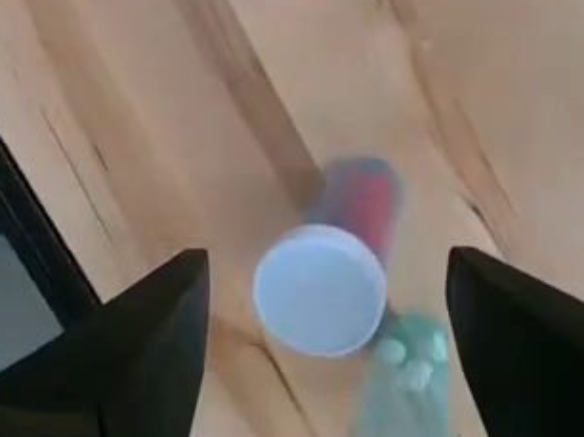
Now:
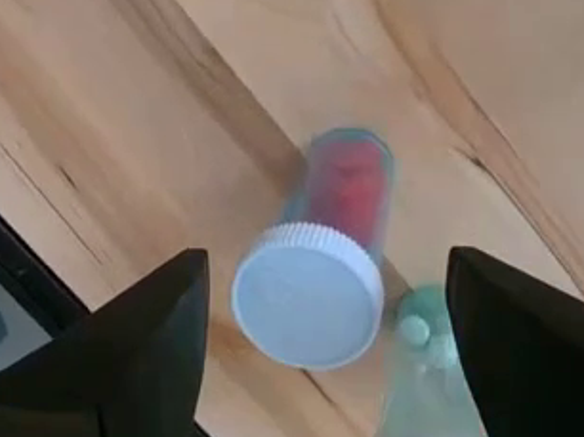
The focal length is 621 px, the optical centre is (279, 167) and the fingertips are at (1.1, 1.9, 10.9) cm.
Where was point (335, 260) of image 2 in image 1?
[352, 259]
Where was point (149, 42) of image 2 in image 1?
[204, 49]
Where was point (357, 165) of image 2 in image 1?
[371, 190]
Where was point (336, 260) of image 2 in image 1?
[353, 259]
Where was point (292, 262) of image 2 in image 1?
[315, 255]
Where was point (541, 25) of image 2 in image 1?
[551, 98]
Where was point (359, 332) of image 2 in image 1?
[364, 325]
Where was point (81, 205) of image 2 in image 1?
[107, 185]
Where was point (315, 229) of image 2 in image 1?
[337, 233]
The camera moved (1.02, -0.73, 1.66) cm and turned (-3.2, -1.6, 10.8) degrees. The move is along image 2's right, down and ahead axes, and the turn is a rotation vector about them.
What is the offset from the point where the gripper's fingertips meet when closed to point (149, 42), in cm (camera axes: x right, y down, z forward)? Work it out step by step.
Same point in image 1: (204, 49)
Lens distortion: small
Corrected for the turn = (204, 49) rotated by (3.2, 1.6, -10.8) degrees = (196, 28)
Parallax in x = 196 - 149 = 47 px
Pixels from centre = 196 - 279 = -83 px
Depth = (focal length · move right - pixels from centre · move ahead) / parallax = (621 · 1.02 - (-83) · 1.66) / 47 = (633.42 - (-137.78)) / 47 = 771.2 / 47 = 16.4 cm
Right of the camera = (x - centre x) · depth / focal length = (149 - 279) · 16.4 / 621 = -3.4 cm
Down from the camera = (y - centre y) · depth / focal length = (42 - 167) · 16.4 / 621 = -3.3 cm
From the fingertips = (right, down, depth) - fingertips = (-3.4, -3.3, 16.4) - (1.1, 1.9, 10.9) = (-4.5, -5.2, 5.5) cm
Would the fingertips close on that exact spot? no
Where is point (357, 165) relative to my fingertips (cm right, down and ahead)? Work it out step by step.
Same point in image 1: (371, 190)
Lens distortion: small
Corrected for the turn = (371, 190) rotated by (3.2, 1.6, -10.8) degrees = (388, 136)
Parallax in x = 388 - 357 = 31 px
Pixels from centre = 388 - 279 = 109 px
Depth = (focal length · move right - pixels from centre · move ahead) / parallax = (621 · 1.02 - 109 · 1.66) / 31 = (633.42 - 180.94) / 31 = 452.48 / 31 = 14.6 cm
Right of the camera = (x - centre x) · depth / focal length = (357 - 279) · 14.6 / 621 = 1.8 cm
Down from the camera = (y - centre y) · depth / focal length = (165 - 167) · 14.6 / 621 = 0.0 cm
From the fingertips = (right, down, depth) - fingertips = (1.8, 0.0, 14.6) - (1.1, 1.9, 10.9) = (0.7, -1.9, 3.7) cm
Would the fingertips close on that exact spot? no
